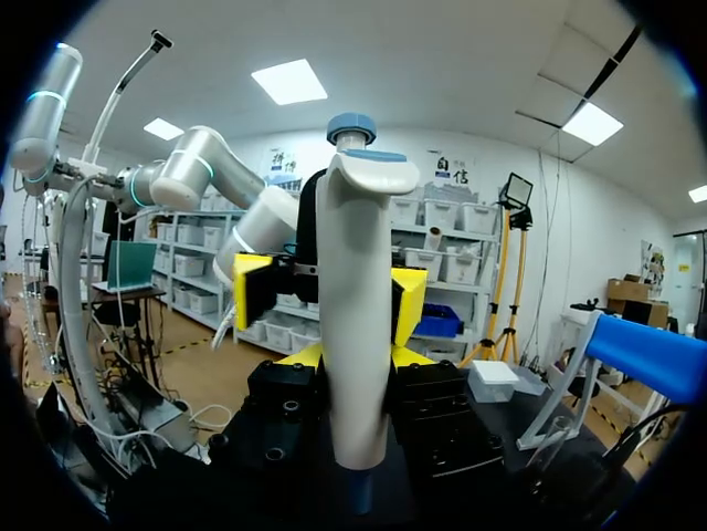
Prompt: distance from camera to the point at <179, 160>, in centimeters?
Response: 34.8 cm, roughly.

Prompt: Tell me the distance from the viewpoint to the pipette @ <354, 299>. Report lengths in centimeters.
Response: Roughly 6.6 cm.

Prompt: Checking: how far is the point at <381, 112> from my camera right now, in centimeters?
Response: Its depth is about 213.5 cm.

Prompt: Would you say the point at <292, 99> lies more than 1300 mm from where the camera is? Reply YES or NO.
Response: YES

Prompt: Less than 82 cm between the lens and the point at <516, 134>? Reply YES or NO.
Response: NO

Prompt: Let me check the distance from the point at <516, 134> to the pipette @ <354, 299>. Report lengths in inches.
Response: Straight line: 113.4 in.

